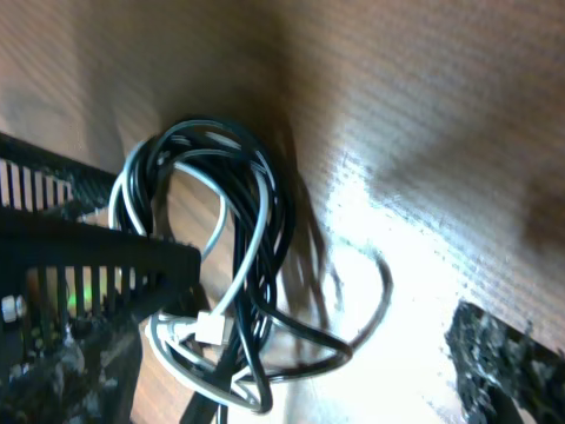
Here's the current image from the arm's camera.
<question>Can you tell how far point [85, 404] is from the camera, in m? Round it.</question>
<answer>0.07 meters.</answer>
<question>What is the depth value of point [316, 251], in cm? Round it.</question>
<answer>15 centimeters.</answer>
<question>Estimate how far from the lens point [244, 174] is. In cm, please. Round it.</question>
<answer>15 centimeters.</answer>
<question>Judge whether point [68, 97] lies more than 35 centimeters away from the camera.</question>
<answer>No.</answer>
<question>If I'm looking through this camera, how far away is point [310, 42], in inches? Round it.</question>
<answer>5 inches.</answer>
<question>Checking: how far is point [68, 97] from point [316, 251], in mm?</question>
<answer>180 millimeters.</answer>
